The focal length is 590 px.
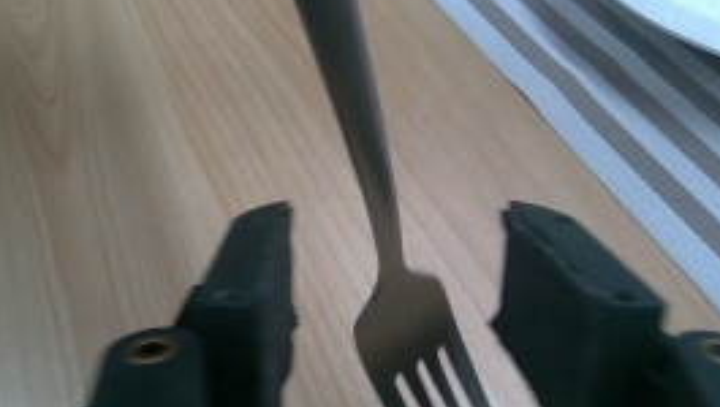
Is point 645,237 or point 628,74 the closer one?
point 645,237

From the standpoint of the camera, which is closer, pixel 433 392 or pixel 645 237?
pixel 433 392

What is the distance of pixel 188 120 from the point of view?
270 mm

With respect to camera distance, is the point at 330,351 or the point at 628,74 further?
the point at 628,74

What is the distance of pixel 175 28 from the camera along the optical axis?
0.311m

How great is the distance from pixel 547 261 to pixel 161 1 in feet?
0.988

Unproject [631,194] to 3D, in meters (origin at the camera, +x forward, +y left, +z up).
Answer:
(0.229, -0.104, 0.004)

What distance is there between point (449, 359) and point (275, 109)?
0.140m

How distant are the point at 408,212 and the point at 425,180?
18 millimetres

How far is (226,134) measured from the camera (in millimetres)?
263

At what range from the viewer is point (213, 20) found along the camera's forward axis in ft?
1.027

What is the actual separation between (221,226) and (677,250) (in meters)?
0.170

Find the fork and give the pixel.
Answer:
[379, 204]

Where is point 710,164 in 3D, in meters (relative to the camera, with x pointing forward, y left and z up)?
(0.235, -0.138, 0.015)

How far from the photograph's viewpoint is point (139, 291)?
0.715 feet

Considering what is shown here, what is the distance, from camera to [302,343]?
20.2 centimetres

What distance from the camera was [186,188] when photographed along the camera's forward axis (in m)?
0.246

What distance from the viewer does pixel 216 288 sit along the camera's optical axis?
7.8cm
